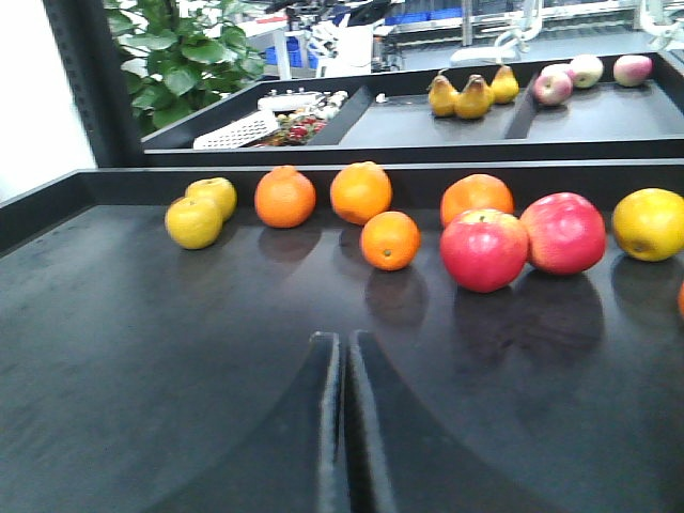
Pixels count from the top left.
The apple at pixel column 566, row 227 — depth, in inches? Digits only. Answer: 22.7
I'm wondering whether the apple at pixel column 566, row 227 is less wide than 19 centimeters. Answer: yes
